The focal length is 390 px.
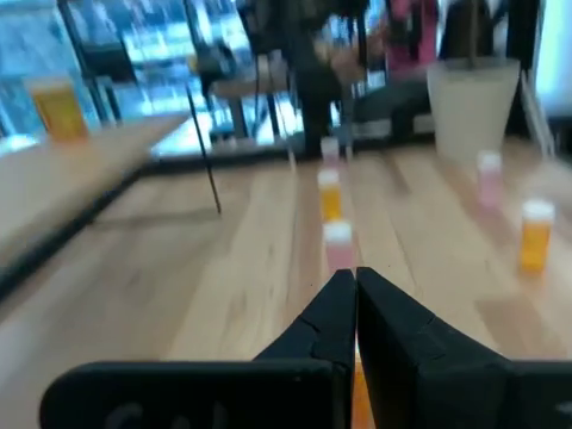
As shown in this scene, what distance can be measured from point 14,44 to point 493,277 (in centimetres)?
513.4

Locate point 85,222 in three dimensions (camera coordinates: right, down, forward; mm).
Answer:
(-307, 12, 615)

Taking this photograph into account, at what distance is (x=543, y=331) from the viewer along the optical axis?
28.0 cm

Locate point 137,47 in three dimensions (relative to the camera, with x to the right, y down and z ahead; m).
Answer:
(-1.465, -1.664, 3.946)

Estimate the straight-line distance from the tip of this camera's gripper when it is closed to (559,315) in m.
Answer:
0.280

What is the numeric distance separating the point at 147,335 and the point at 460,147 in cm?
51.3

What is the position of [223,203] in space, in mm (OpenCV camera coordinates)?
(-96, -18, 610)

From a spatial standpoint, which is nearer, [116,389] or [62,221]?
[116,389]

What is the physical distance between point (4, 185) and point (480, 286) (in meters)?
0.410

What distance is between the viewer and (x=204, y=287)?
410 mm

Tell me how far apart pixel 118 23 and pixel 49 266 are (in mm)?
4091

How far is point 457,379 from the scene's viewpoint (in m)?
0.043

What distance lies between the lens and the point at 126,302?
408 mm

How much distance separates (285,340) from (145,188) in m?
0.717

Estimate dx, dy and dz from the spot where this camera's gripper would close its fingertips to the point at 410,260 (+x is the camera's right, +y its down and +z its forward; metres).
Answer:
(0.112, 0.028, 0.286)

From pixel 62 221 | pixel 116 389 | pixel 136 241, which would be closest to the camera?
pixel 116 389

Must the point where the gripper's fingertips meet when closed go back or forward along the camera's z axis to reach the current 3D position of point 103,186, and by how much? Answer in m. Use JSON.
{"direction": "forward", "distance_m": 0.199}

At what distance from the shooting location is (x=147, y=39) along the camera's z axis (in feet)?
12.876

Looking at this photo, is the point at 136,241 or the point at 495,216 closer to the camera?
the point at 495,216

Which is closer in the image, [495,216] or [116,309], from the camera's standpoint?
[116,309]

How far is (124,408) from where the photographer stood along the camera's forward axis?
0.123 ft

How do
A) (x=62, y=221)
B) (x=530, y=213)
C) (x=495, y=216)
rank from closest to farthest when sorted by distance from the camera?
(x=62, y=221), (x=530, y=213), (x=495, y=216)

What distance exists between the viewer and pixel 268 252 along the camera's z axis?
0.456 metres

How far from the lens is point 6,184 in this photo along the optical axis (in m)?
0.323

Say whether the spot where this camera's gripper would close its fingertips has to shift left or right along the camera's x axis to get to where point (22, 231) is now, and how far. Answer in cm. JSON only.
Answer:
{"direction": "left", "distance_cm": 16.8}

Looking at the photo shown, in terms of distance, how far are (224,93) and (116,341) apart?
1.886 meters

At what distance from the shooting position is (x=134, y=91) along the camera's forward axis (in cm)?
401.8
